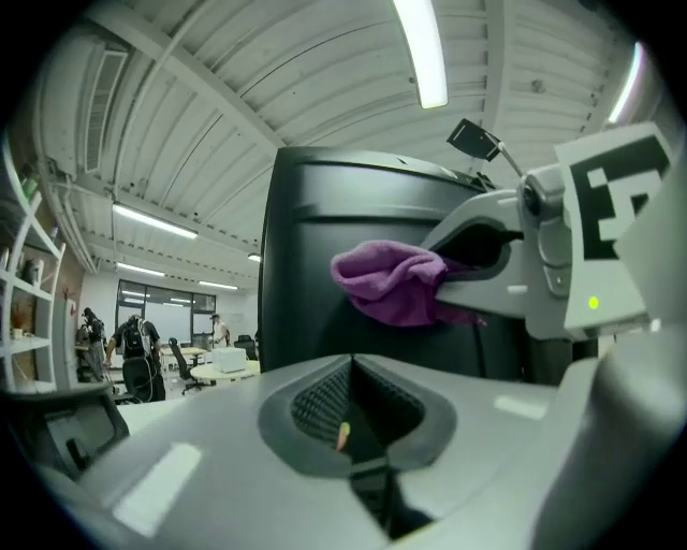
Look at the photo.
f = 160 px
**Question:** Give me the range from the camera to the cloth near [392, 283]. A rough figure will do.
**Answer:** 5 in

**Question:** I want to know how far the surface at [455, 358] is from the camera. A rough figure will do.
**Answer:** 7 in

**Question:** The surface at [289, 143] vs the surface at [284, 255]: is the first one farther from the camera? Yes or no?
**Answer:** Yes

